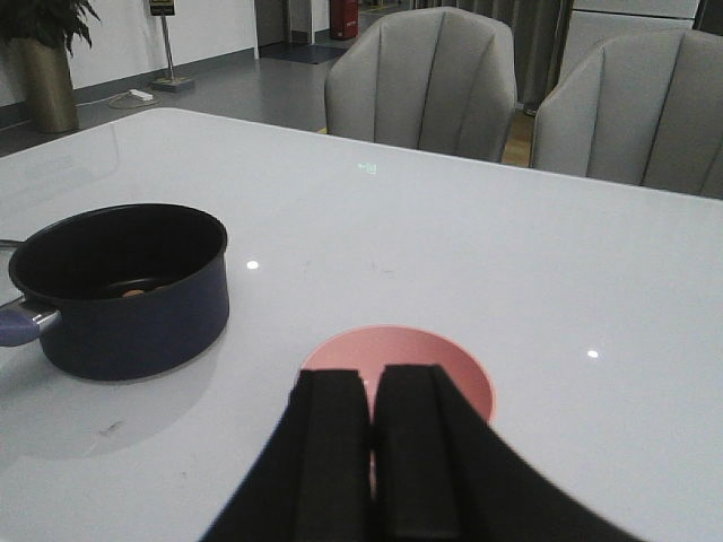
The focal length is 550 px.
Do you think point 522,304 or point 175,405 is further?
point 522,304

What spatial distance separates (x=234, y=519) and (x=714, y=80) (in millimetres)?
1322

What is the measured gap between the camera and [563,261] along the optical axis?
63.8 cm

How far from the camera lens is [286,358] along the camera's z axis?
1.590 ft

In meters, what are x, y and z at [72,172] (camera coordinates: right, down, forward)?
(-0.429, -0.129, 0.843)

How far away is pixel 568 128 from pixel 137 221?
0.957 metres

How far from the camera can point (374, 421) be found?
0.102m

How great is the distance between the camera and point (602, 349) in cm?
50.3

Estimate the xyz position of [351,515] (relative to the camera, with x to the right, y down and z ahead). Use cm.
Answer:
(-0.1, 3.3, 7.2)

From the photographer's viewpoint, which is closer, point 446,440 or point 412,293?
point 446,440

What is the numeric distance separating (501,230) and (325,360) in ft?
1.215

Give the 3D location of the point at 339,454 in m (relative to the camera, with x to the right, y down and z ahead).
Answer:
(-0.003, 0.029, 0.084)

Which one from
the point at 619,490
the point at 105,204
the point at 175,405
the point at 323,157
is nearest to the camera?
the point at 619,490

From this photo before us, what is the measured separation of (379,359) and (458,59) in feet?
3.586

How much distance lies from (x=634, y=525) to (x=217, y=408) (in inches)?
11.76

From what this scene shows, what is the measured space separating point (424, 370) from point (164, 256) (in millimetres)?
510

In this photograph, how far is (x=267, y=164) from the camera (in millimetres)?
887

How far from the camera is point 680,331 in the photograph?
529 mm

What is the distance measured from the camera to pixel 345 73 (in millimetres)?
1384

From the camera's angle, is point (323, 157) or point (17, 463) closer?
point (17, 463)

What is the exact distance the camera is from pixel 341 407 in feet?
0.314

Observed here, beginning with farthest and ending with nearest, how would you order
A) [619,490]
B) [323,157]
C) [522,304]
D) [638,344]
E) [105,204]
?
[323,157] → [105,204] → [522,304] → [638,344] → [619,490]

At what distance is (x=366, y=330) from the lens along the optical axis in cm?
42.9
